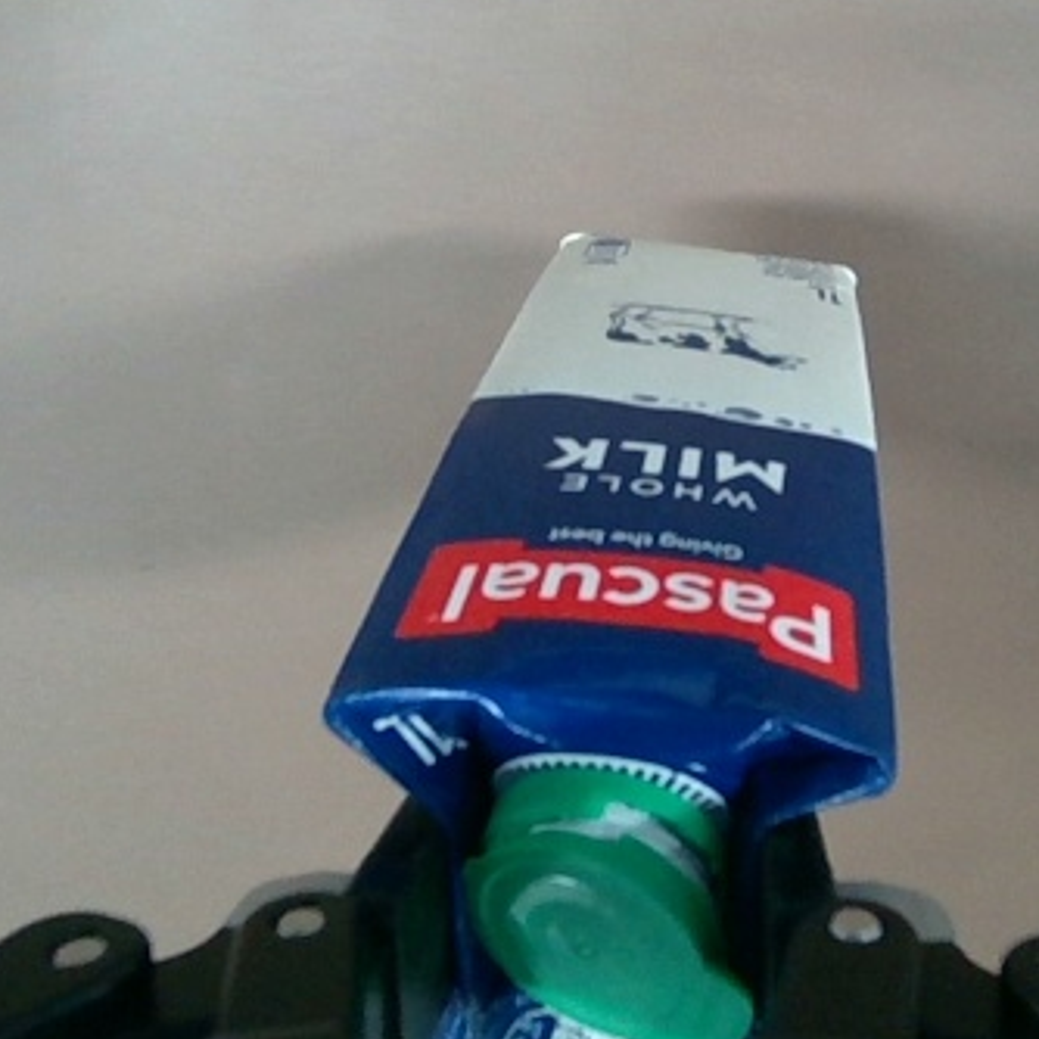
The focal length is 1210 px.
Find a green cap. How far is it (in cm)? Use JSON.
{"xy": [592, 875], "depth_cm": 12.8}
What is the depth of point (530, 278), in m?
0.411
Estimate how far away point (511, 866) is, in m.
0.131
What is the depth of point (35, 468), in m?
0.429
